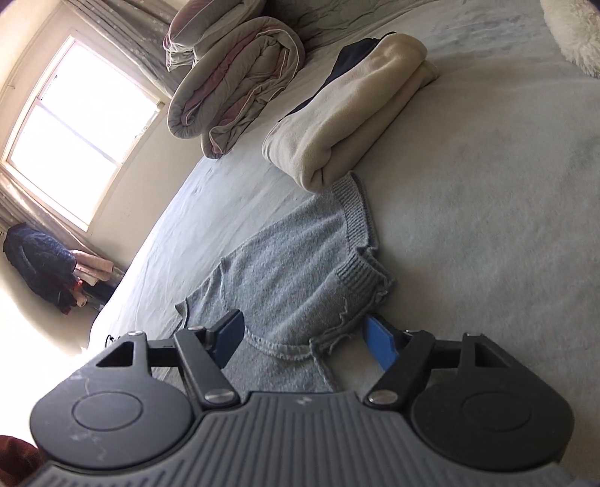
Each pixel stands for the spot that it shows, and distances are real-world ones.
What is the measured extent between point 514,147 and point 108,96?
279.5cm

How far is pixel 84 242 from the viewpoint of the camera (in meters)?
2.057

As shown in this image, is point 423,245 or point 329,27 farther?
point 329,27

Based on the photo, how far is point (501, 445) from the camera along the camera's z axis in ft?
0.108

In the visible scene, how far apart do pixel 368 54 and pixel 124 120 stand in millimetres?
2577

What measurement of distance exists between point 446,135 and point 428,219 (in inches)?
3.08

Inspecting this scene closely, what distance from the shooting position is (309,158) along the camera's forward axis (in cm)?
23.3

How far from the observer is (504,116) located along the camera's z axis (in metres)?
0.141

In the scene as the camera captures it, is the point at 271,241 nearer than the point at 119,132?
Yes

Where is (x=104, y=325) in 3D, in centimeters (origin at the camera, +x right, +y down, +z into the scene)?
(-97.8, 38.2, 109.0)

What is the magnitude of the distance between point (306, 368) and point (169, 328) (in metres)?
0.303

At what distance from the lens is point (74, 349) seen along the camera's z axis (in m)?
1.689

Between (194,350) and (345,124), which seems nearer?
(194,350)

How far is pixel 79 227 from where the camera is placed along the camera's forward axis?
2.014 m

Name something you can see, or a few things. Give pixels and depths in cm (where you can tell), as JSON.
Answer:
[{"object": "folded cream garment", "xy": [353, 112], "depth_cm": 21.8}, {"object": "window", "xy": [75, 127]}]

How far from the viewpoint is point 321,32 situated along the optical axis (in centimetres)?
66.5

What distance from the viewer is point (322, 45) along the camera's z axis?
0.685 m

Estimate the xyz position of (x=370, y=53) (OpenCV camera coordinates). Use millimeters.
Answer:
(68, -192, 219)
